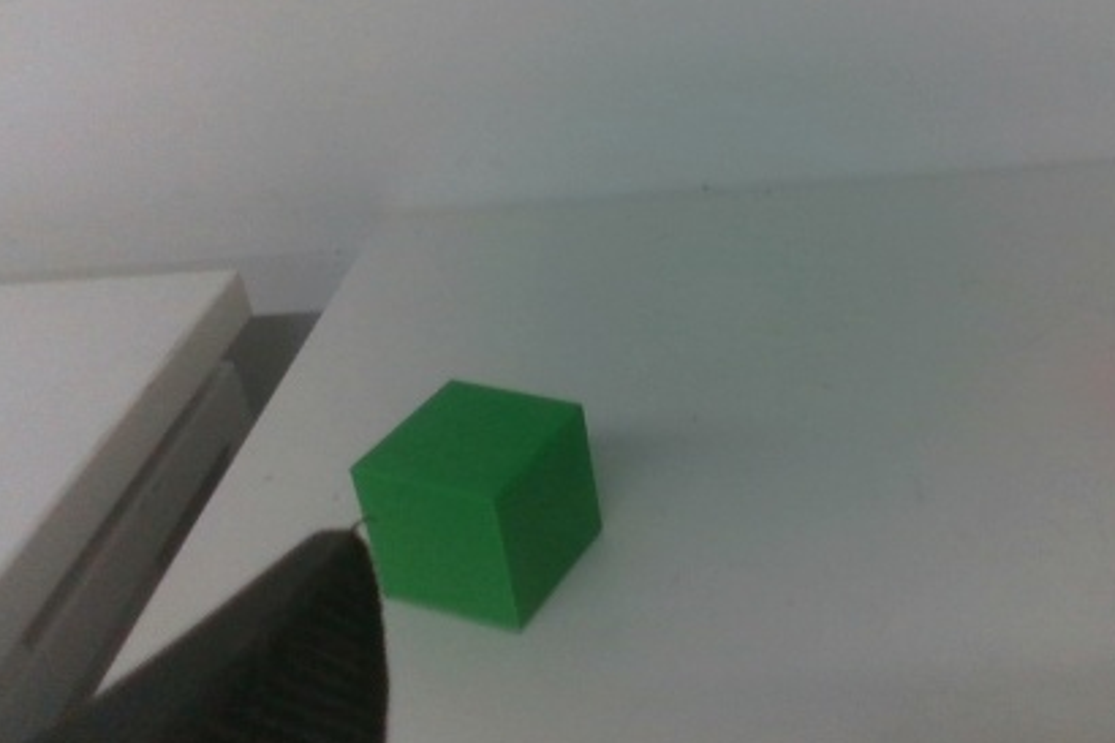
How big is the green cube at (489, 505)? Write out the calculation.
Real size ≈ 8.3 cm
Edge pixels: (355, 479), (598, 526)
Apparent size = √((598 - 355)² + (526 - 479)²) = 248 px
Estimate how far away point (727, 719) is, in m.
0.346
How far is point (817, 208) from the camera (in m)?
0.636
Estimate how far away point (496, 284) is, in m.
0.595
